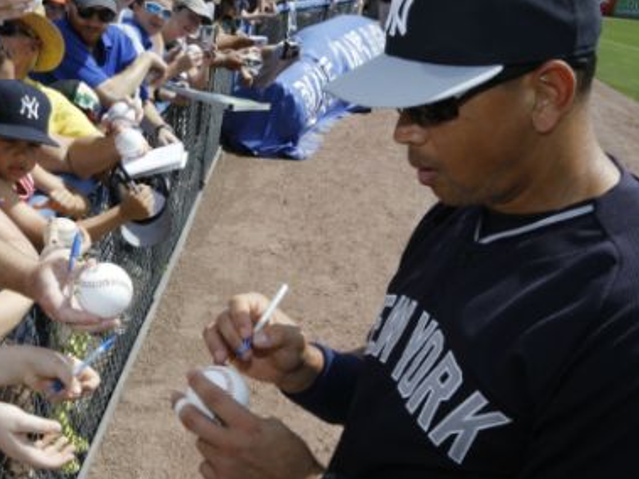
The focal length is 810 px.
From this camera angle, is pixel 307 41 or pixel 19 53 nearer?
pixel 19 53

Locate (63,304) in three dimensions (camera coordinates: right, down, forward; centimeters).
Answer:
(-73, 19, 224)

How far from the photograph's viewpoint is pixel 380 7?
24747 mm

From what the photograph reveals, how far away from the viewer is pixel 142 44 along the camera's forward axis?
21.8ft

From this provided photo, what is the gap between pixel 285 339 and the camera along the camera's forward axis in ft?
7.29

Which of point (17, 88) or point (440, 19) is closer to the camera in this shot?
point (440, 19)

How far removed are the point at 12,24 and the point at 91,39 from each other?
946 millimetres

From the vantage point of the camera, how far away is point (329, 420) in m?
2.38

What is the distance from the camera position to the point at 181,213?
687 centimetres

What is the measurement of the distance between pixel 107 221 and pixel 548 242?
8.97 ft

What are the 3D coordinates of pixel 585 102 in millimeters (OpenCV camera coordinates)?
(534, -278, 1760)

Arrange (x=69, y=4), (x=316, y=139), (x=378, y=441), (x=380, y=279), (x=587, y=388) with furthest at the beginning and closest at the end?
1. (x=316, y=139)
2. (x=380, y=279)
3. (x=69, y=4)
4. (x=378, y=441)
5. (x=587, y=388)

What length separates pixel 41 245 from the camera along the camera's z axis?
3167 mm

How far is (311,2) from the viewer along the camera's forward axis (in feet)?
52.4

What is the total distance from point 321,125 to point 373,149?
992 mm

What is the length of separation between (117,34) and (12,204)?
305 cm

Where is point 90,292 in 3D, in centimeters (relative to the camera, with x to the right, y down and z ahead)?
(-63, 15, 215)

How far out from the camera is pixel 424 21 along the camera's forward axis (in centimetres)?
173

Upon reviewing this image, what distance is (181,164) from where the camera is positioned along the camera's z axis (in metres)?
4.11

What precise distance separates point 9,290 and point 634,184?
5.70 ft

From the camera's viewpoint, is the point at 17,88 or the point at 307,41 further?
the point at 307,41

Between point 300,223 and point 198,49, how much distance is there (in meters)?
2.14

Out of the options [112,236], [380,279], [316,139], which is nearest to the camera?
[112,236]
